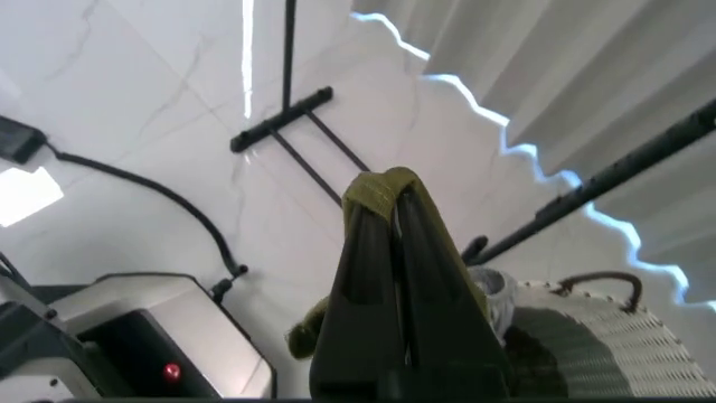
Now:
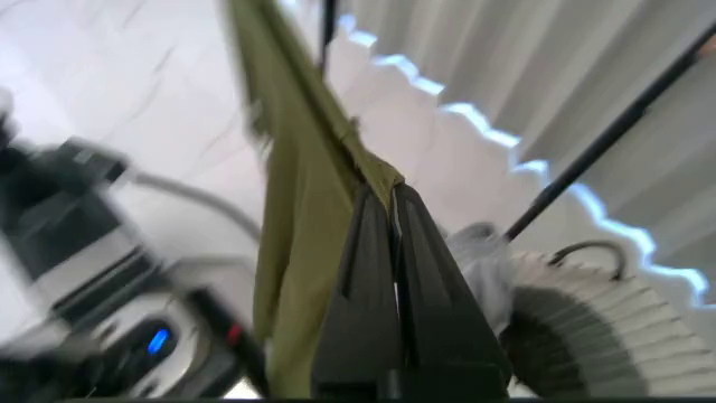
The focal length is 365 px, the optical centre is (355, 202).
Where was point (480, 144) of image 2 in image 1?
[468, 123]
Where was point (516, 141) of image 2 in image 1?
[506, 121]
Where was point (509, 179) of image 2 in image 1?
[499, 164]
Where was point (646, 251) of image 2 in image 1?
[633, 246]
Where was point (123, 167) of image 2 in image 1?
[42, 142]
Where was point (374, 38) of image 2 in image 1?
out of view
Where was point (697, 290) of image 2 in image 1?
[679, 287]
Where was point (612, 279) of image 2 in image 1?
[623, 309]
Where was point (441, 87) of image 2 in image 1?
[428, 54]
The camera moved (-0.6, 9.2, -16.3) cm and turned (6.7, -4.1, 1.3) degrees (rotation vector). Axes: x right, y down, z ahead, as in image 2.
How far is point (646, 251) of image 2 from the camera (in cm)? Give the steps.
Same point in image 1: (633, 246)
Lens distortion: small
Corrected for the turn = (633, 246) rotated by (-6.7, 4.1, -1.3) degrees = (685, 287)
Disparity in x = 685 - 646 = 39 px
Pixels from centre = 685 - 355 = 330 px
Depth = (focal length * move right - pixels from centre * move ahead) / disparity = (365 * (-0.6) - 330 * (-16.3)) / 39 = (-219 - (-5379)) / 39 = 5160 / 39 = 132.3 cm
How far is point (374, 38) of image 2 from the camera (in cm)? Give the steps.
Same point in image 1: out of view, so can't triangulate
Estimated depth ~ 173.5 cm
